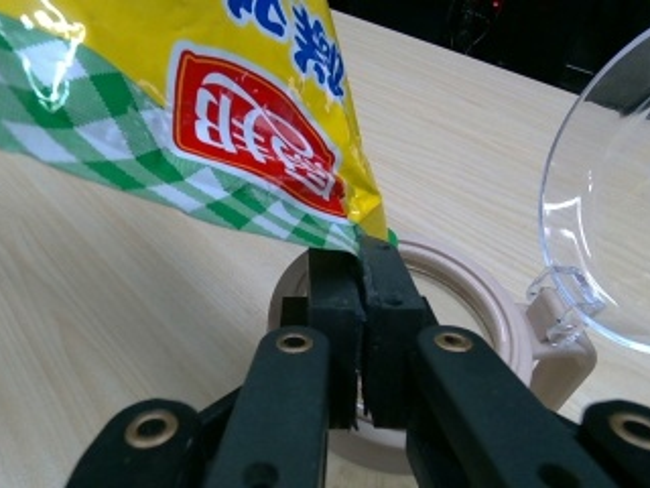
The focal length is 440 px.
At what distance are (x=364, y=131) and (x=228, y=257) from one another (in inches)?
7.60

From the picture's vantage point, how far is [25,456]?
7.23 inches

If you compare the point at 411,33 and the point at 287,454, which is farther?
the point at 411,33

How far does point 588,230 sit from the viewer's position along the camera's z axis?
0.450ft

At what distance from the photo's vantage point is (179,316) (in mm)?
242

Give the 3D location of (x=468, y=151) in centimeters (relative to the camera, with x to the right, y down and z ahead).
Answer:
(12.5, -8.1, 39.0)

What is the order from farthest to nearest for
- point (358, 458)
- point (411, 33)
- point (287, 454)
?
point (411, 33) > point (358, 458) > point (287, 454)

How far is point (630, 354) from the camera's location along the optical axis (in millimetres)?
247

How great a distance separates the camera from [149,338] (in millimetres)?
230

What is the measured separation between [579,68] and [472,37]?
17.37 inches

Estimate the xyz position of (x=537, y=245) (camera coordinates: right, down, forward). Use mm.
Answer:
(146, 1, 308)

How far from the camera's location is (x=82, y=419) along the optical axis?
7.74 inches

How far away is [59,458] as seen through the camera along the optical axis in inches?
7.24

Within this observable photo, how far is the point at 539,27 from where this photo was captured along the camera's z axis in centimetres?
167.0

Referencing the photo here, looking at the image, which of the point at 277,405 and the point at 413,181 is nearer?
the point at 277,405

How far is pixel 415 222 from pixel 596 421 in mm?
261

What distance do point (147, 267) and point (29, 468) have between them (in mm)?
118

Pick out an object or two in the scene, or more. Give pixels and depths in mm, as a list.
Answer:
- round beige container (488, 306): 144 mm
